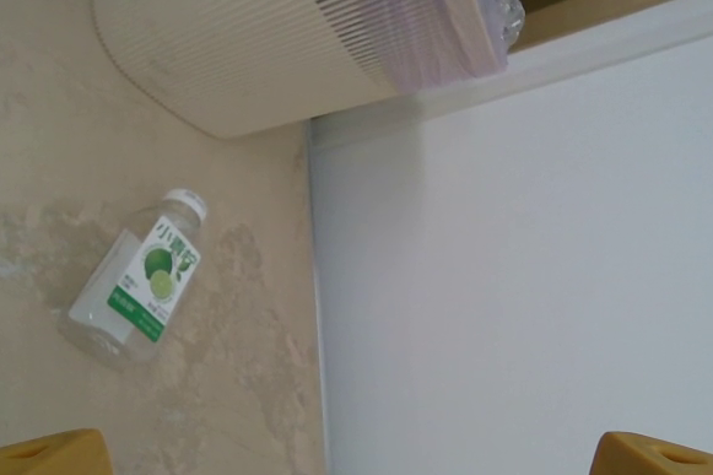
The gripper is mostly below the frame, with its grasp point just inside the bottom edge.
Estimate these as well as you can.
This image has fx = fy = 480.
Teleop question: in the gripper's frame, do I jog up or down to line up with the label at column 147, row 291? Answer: down
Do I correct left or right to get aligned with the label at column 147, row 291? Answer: left
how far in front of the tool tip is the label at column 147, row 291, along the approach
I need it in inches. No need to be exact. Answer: 10in
